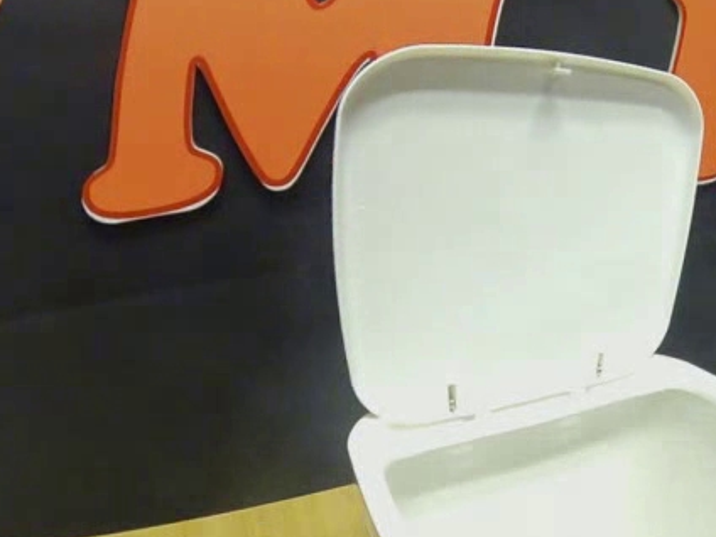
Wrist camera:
The 3D distance between the spot at pixel (x=395, y=26) and the spot at pixel (x=227, y=443) comes to 222 mm.
The range from the camera to the spot at pixel (x=132, y=191) is 202 mm.
From the viewpoint of this photo, the spot at pixel (x=564, y=184) is 117 mm away.
Relative to the camera, the spot at pixel (x=348, y=203) sits at a depth of 111 mm.
From the viewpoint of this photo, the spot at pixel (x=395, y=26) is 200 mm away.
The scene depth at the spot at pixel (x=227, y=443) is 253 mm.
Out of the spot at pixel (x=265, y=482) and the spot at pixel (x=488, y=477), the one further from the camera is the spot at pixel (x=265, y=482).
The distance separating the spot at pixel (x=132, y=191) and the spot at pixel (x=488, y=477) is roughly 175 mm.
